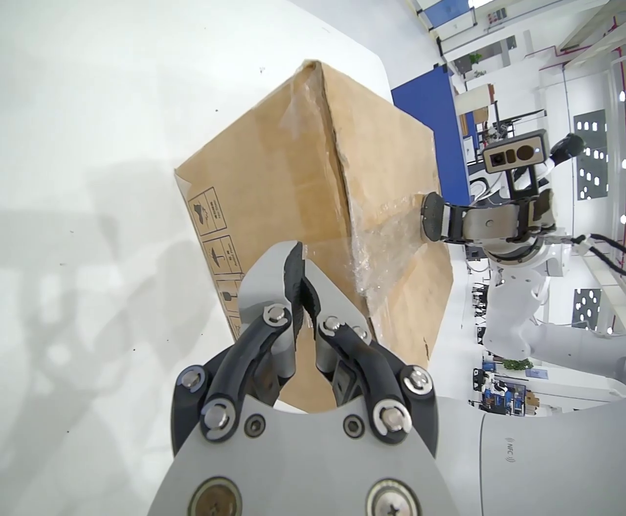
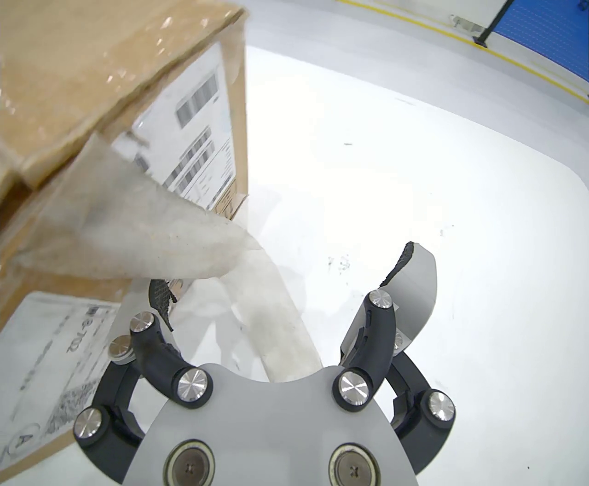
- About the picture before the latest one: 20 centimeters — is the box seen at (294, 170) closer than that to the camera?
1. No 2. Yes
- 2. Yes
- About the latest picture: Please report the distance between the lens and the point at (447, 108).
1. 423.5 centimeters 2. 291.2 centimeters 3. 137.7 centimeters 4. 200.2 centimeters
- 3. 137.7 centimeters
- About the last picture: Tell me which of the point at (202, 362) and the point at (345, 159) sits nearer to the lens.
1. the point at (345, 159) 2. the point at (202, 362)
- 2. the point at (202, 362)
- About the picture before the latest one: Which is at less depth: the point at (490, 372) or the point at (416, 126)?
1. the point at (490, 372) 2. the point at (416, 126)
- 2. the point at (416, 126)
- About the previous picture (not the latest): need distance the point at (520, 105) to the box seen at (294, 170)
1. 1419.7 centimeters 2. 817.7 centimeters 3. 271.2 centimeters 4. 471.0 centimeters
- 2. 817.7 centimeters
